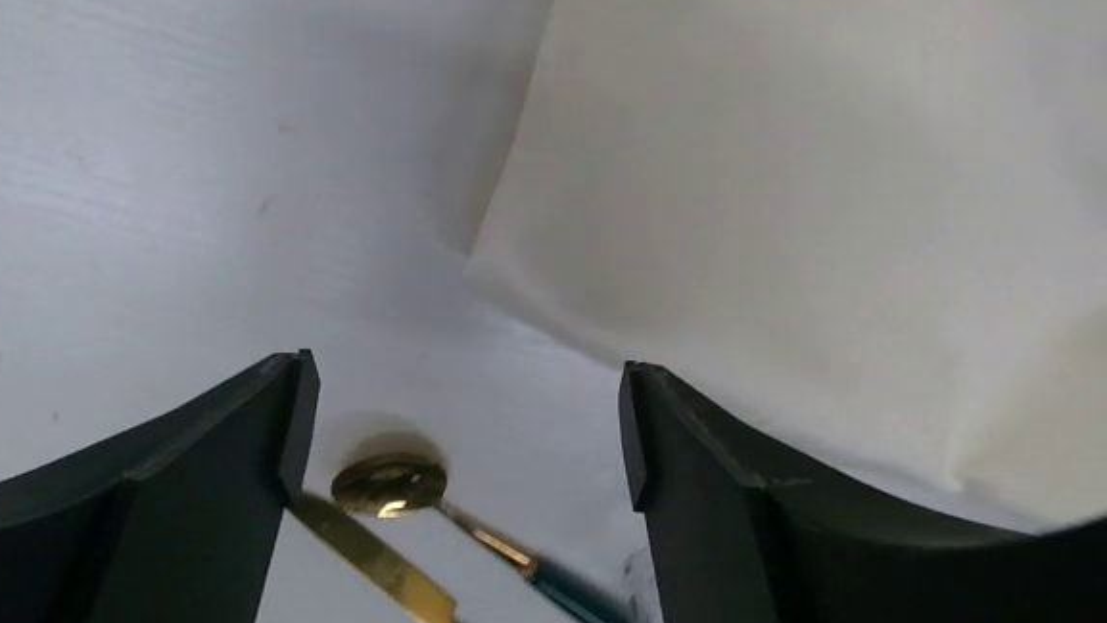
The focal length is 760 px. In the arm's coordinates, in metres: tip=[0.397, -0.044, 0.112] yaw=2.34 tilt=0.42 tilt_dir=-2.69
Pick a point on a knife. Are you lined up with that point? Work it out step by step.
Knife: pixel (430, 606)
Spot straight below the gripper: (432, 201)
Gap right in the image ≈ -0.008 m
Gap up in the image ≈ -0.189 m
Image right, in the arm's axes = (cos(yaw), sin(yaw)) = (cos(2.34), sin(2.34)) = (-0.696, 0.718)
Image up, in the arm's axes = (-sin(yaw), cos(yaw)) = (-0.718, -0.696)
Move = gap right × image right + gap up × image up = -0.008 × (-0.696, 0.718) + (-0.189) × (-0.718, -0.696) = (0.141, 0.126) m
Goal = tip + move = (0.397, -0.044) + (0.141, 0.126) = (0.538, 0.082) m
Distance to move = √(0.141² + 0.126²) = 0.189 m
Lined up (within 0.02 m)? 0.189 ≥ 0.02, so no
